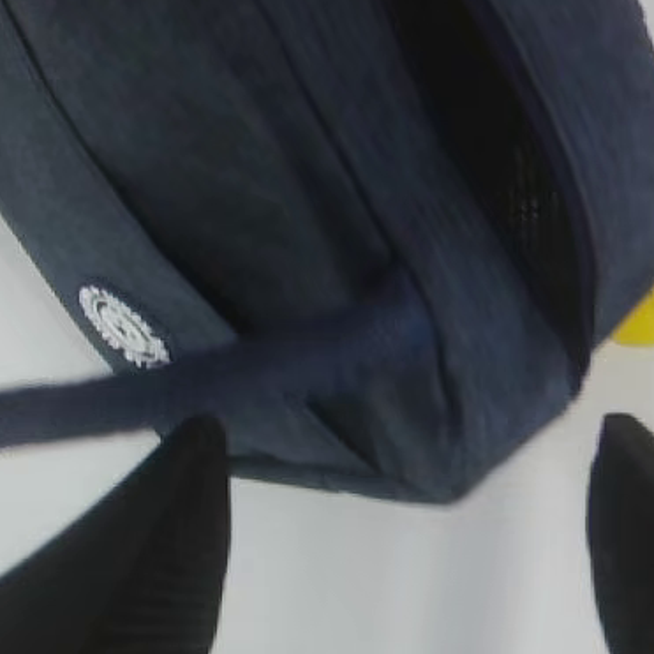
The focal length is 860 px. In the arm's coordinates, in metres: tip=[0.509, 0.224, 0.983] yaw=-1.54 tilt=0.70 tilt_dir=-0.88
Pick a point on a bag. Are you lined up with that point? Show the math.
Bag: pixel (318, 122)
Going straight down, the gripper lands at: (53, 358)
Gap right in the image ≈ 0.002 m
Gap up in the image ≈ 0.054 m
Image right, in the arm's axes = (cos(yaw), sin(yaw)) = (cos(-1.54), sin(-1.54)) = (0.031, -1.000)
Image up, in the arm's axes = (-sin(yaw), cos(yaw)) = (1.000, 0.031)
Move = gap right × image right + gap up × image up = 0.002 × (0.031, -1.000) + 0.054 × (1.000, 0.031) = (0.054, 0.000) m
New position = tip + move = (0.509, 0.224) + (0.054, 0.000) = (0.563, 0.224) m
Distance to move = √(0.054² + 0.000²) = 0.054 m
Lined up (within 0.02 m)? 0.054 ≥ 0.02, so no
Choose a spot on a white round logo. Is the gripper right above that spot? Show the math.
White round logo: pixel (115, 319)
Going straight down, the gripper lands at: (53, 358)
Gap right in the image ≈ 0.000 m
Gap up in the image ≈ 0.016 m
Image right, in the arm's axes = (cos(yaw), sin(yaw)) = (cos(-1.54), sin(-1.54)) = (0.031, -1.000)
Image up, in the arm's axes = (-sin(yaw), cos(yaw)) = (1.000, 0.031)
Move = gap right × image right + gap up × image up = 0.000 × (0.031, -1.000) + 0.016 × (1.000, 0.031) = (0.016, 0.000) m
New position = tip + move = (0.509, 0.224) + (0.016, 0.000) = (0.525, 0.224) m
Distance to move = √(0.016² + 0.000²) = 0.016 m
Lined up (within 0.02 m)? 0.016 < 0.02, so yes
